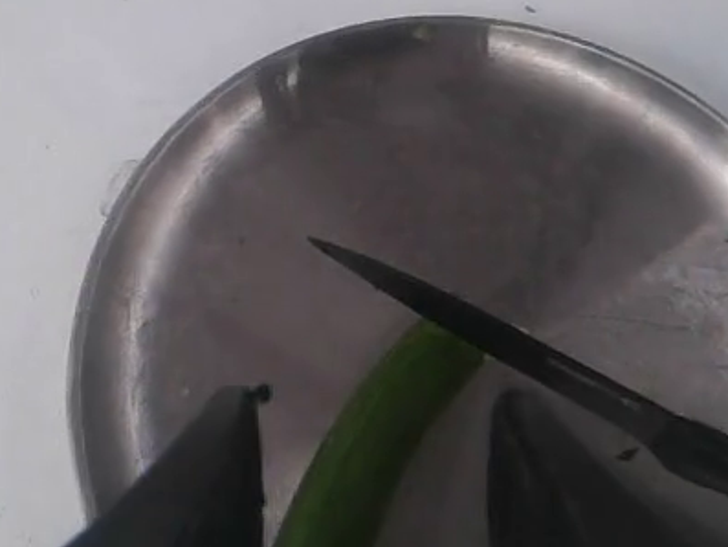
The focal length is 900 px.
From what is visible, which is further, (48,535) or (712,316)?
(712,316)

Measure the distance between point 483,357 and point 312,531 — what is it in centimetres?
8.1

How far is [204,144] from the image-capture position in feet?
1.021

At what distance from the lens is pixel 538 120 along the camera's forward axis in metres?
0.345

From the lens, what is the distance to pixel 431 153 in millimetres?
333

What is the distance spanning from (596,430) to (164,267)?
0.490 feet

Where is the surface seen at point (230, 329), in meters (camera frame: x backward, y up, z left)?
(-0.295, -0.018, 0.043)

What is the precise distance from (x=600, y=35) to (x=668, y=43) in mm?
31

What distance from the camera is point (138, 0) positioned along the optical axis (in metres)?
0.361

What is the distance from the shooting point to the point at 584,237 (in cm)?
32.4

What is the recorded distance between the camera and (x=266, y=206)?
313 millimetres

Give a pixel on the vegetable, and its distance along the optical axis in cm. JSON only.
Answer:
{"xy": [349, 496], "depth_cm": 26.0}

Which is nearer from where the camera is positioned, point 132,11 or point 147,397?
point 147,397

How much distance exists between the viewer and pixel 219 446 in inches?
3.88

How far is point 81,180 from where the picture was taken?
31.6 cm

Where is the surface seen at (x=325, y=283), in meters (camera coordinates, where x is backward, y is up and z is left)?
(-0.305, -0.003, 0.013)

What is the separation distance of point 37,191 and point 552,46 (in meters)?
0.201
